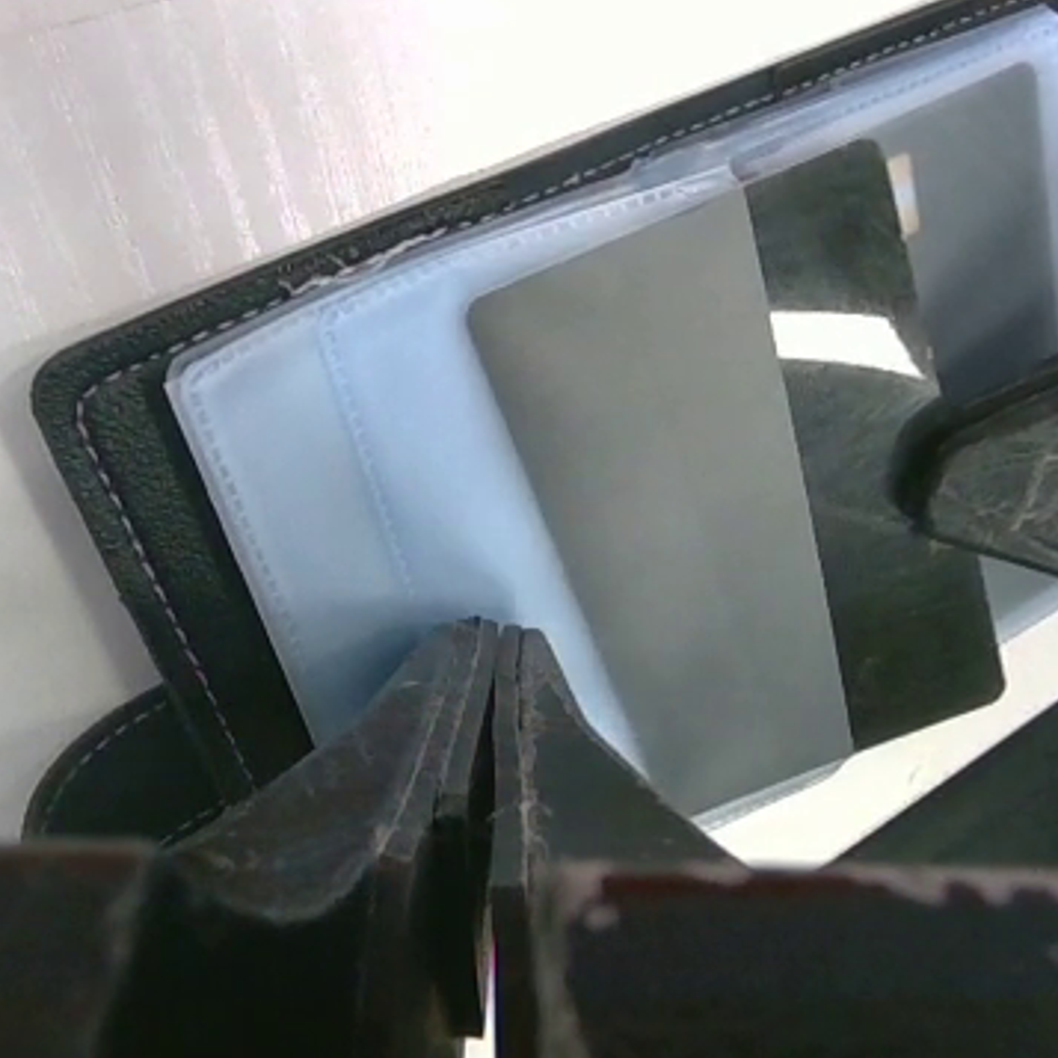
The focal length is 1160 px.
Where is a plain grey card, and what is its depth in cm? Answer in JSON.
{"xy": [629, 366], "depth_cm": 14.2}
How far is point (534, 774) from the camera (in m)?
0.091
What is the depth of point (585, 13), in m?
0.135
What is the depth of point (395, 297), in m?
0.128
